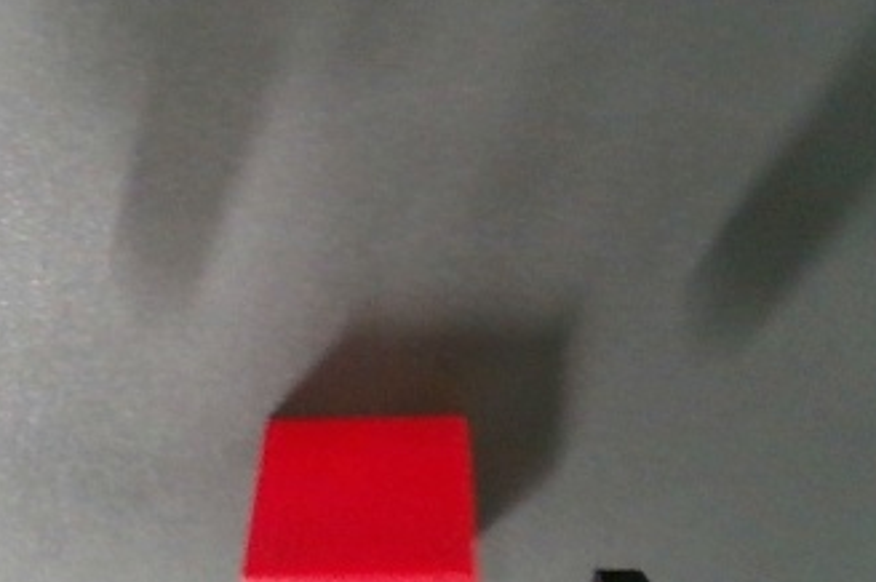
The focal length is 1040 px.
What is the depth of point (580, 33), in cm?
13.6
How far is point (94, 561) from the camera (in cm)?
19.4
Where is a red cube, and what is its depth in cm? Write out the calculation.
Position in the image: (361, 548)
Endpoints: (244, 565), (474, 565)
Size in the image = 474 - 244 = 230 px
Actual size ≈ 3.3 cm
Depth = focal length · actual size / size in the image = 1040 · 3.3 / 230 = 14.9 cm
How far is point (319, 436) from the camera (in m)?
0.170
